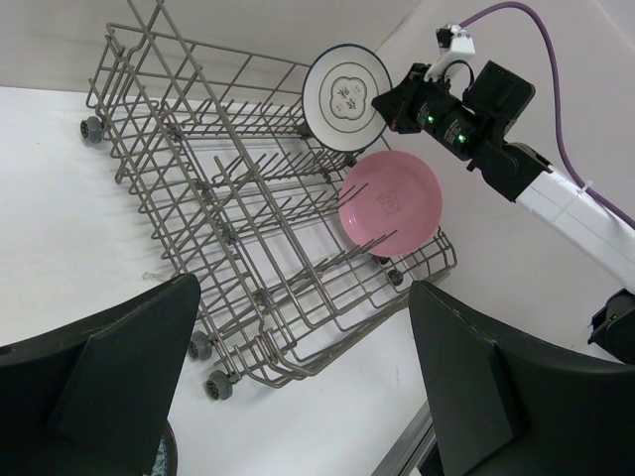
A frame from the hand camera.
<question>Is the breadth of the pink plate smaller than 500mm?</question>
<answer>yes</answer>
<question>The pink plate is how far from the camera?</question>
<answer>744mm</answer>
